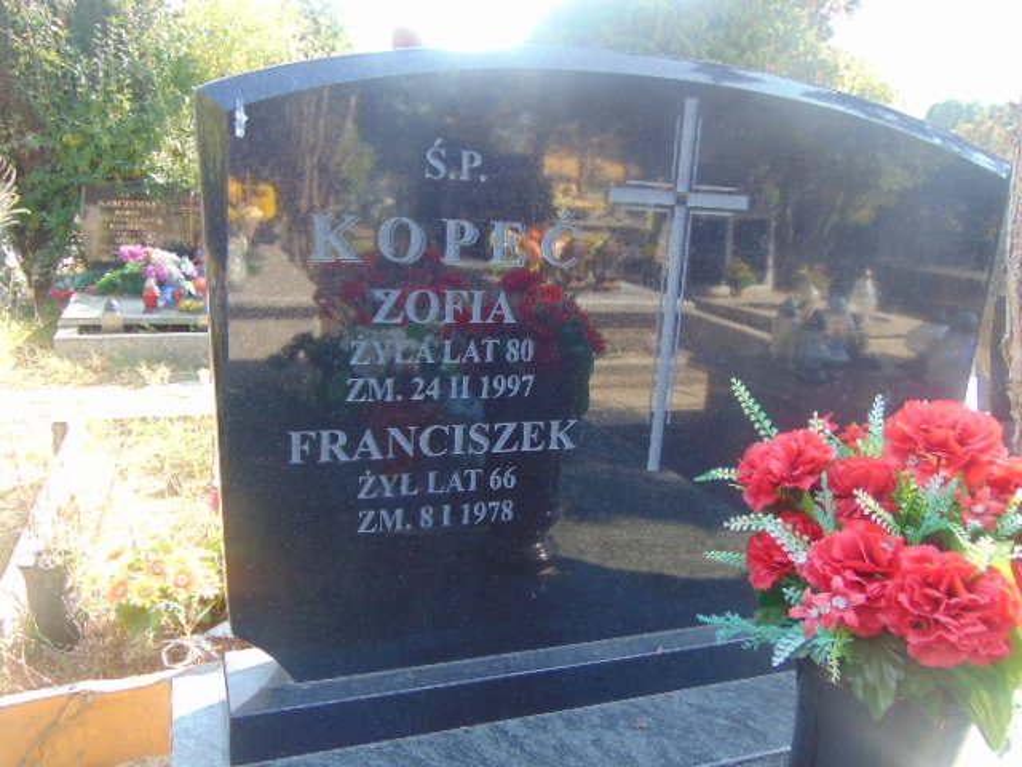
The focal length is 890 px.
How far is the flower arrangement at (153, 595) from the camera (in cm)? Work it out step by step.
Opposite edges: (99, 589), (224, 589)
Actual size ≈ 20.7 cm
Apparent size = 224 − 99 = 125 px
Distance from the camera = focal length × actual size / apparent size = 890 × 20.7 / 125 = 147.4 cm
